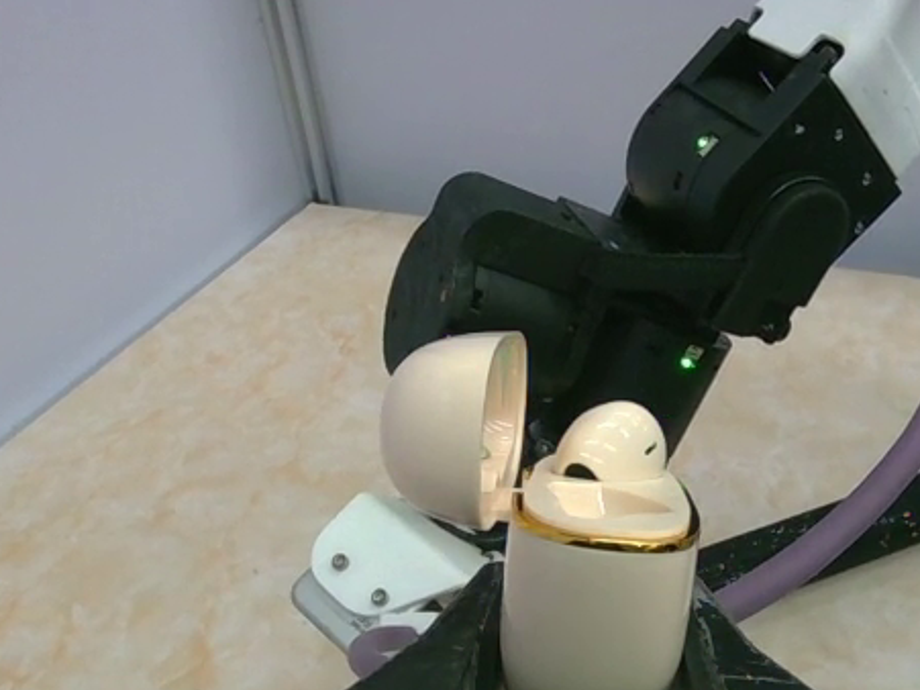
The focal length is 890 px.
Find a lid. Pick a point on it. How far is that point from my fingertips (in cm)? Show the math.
Where the fingertips would meet: at (587, 594), depth ≈ 14.9 cm
Lid: at (455, 388), depth ≈ 9.5 cm
Forward = object depth − fingertip depth = 9.5 − 14.9 = -5.4 cm
Right of the fingertips ≈ -1.4 cm
Down from the fingertips ≈ -2.9 cm
Straight-line distance = √(forward² + right² + down²) = √((-5.4)² + (-1.4)² + (-2.9)²) = 6.3 cm
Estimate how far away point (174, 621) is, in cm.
49.3
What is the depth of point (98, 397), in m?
0.661
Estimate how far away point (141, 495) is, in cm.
57.5
